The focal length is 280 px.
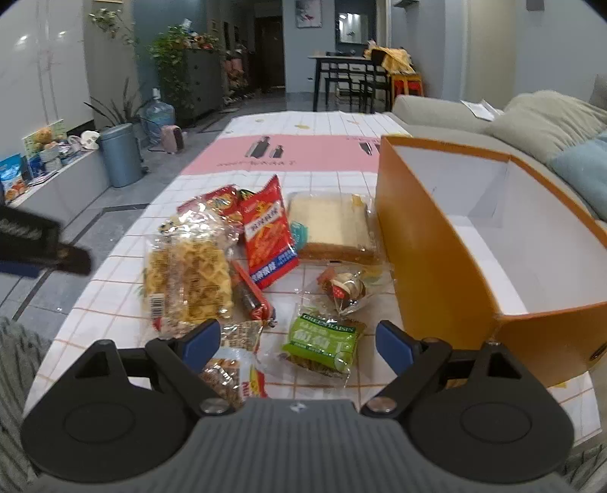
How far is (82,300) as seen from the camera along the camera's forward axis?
263mm

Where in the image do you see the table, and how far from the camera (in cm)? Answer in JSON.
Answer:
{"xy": [125, 303], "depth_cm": 26.0}

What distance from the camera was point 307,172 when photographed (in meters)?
0.505

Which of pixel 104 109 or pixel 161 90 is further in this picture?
pixel 161 90

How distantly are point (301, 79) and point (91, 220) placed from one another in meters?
4.462

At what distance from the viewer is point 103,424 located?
4.2cm

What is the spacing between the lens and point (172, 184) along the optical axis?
0.501 m

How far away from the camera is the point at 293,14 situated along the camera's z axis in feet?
11.936

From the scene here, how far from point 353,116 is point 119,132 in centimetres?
138.9

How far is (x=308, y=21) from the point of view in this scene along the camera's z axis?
12.132 feet

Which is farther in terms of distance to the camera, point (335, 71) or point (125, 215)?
point (335, 71)

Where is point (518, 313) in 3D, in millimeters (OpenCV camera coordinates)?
(235, 60, 230)

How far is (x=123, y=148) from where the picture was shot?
4.750ft

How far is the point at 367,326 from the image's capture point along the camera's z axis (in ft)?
0.776

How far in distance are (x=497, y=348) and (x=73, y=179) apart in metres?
1.882

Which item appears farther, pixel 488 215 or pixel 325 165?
pixel 325 165

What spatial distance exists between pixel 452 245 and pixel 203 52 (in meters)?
3.779

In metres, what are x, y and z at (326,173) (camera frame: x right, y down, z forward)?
(0.053, -0.150, 0.499)
